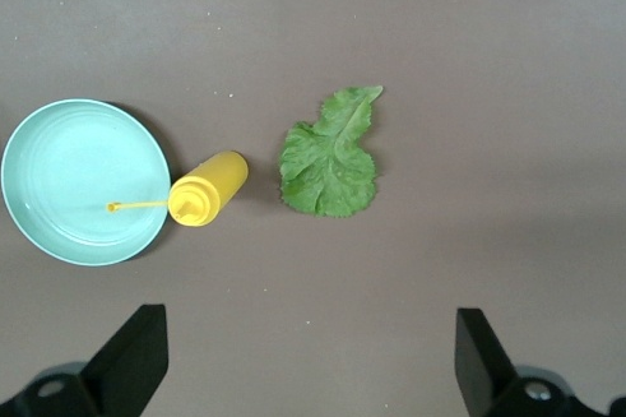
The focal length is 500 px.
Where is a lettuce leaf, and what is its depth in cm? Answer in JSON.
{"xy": [334, 157], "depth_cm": 57.2}
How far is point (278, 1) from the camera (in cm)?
55.7
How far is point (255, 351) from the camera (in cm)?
62.4
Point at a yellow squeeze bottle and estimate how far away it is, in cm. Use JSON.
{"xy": [207, 190], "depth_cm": 44.4}
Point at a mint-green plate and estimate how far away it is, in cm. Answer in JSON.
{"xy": [72, 182], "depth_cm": 58.8}
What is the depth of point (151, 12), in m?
0.561
